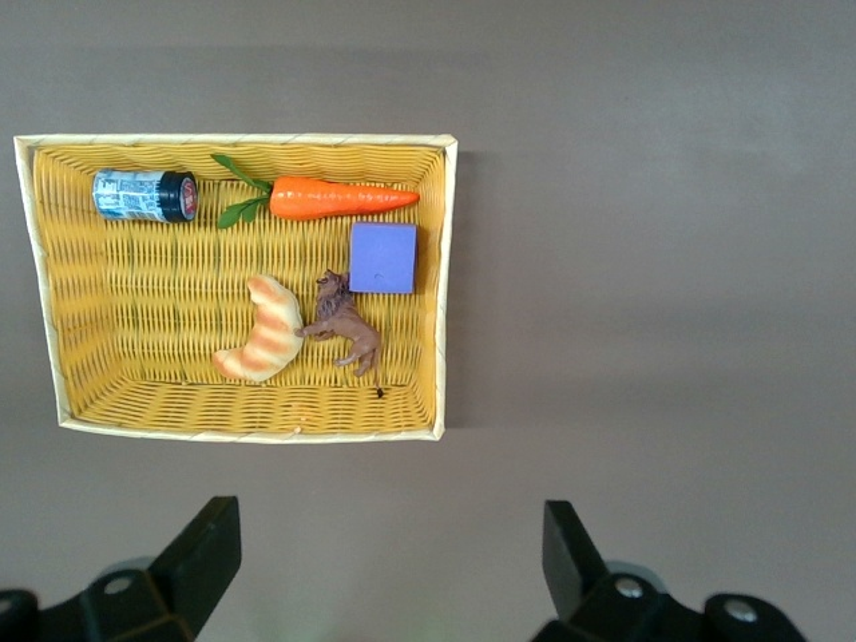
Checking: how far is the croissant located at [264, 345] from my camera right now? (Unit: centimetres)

52.3 centimetres

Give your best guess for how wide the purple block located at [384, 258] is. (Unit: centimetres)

6.2 centimetres

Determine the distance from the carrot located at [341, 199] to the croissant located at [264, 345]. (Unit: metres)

0.166 metres

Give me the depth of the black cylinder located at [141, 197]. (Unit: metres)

0.476 metres

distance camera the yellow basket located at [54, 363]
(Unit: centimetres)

50.4 centimetres

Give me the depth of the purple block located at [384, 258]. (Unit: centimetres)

48.3 centimetres

